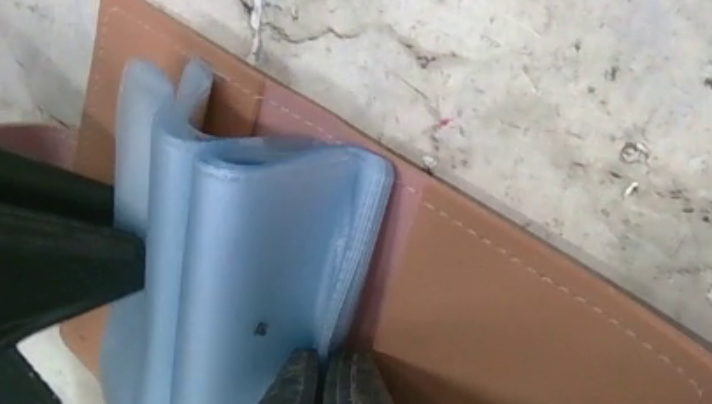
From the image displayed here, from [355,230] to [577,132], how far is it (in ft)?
0.142

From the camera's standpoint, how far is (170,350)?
15.0cm

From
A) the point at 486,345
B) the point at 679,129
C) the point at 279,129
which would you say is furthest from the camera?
the point at 279,129

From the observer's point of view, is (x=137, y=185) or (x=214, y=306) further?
(x=137, y=185)

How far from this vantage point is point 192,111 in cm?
15.5

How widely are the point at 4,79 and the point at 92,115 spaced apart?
0.051 m

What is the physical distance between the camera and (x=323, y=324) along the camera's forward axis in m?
0.143

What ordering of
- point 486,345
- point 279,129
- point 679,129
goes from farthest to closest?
point 279,129 → point 486,345 → point 679,129

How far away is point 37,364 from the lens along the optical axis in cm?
24.7

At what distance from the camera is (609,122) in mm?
112

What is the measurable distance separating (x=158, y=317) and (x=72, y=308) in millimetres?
23

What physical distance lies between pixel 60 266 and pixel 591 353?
4.04 inches

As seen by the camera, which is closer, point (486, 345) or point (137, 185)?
point (486, 345)

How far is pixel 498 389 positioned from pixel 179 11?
106 mm

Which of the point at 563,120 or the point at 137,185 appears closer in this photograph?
the point at 563,120

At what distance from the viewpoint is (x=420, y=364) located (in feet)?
0.449

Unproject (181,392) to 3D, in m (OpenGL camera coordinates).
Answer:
(-0.034, -0.037, -0.145)

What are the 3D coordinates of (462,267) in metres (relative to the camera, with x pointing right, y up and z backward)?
(0.018, -0.011, -0.129)

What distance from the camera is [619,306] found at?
0.112 m

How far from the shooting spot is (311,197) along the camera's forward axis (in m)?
0.135

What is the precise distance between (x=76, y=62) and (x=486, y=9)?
12.2cm

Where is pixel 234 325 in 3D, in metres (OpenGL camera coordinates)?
(-0.022, -0.023, -0.138)

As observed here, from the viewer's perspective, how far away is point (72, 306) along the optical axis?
161 millimetres
